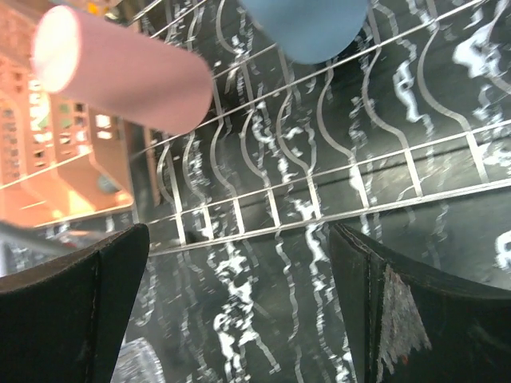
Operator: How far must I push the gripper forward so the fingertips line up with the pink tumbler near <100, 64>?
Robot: The approach-axis offset between the TCP and the pink tumbler near <100, 64> is 13.6cm.
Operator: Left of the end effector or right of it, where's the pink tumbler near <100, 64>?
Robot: For alignment with the pink tumbler near <100, 64>, the direction of travel is left.
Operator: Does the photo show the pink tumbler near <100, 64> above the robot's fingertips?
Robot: Yes.
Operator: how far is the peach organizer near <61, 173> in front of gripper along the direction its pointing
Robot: The remaining forward travel before the fingers are even with the peach organizer near <61, 173> is 19.4cm.
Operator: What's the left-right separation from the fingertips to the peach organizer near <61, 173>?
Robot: The lateral shift required before the jaws line up with the peach organizer near <61, 173> is 23.6cm left.
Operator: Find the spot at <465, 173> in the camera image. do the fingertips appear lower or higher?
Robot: In the camera image, the fingertips appear lower than the spot at <465, 173>.
